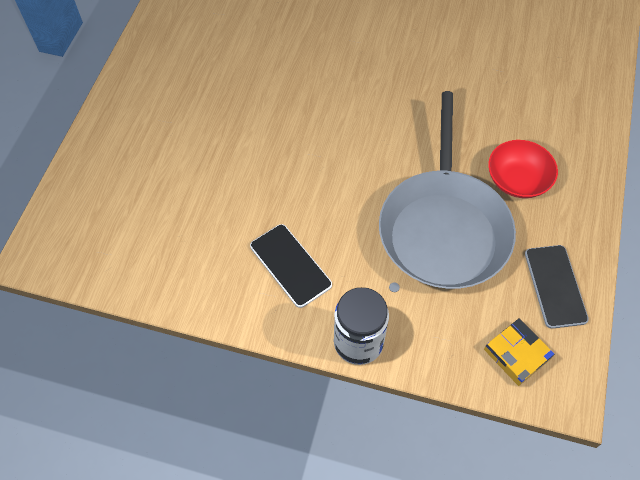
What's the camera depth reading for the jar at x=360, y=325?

~112 cm

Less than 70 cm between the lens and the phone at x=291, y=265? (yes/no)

no

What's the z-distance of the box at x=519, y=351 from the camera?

~121 cm

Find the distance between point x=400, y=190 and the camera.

~135 cm

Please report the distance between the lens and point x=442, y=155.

~137 cm

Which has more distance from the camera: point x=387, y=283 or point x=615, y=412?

point x=615, y=412

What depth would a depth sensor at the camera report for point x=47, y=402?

~216 cm

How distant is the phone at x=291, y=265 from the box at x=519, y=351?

~41 cm

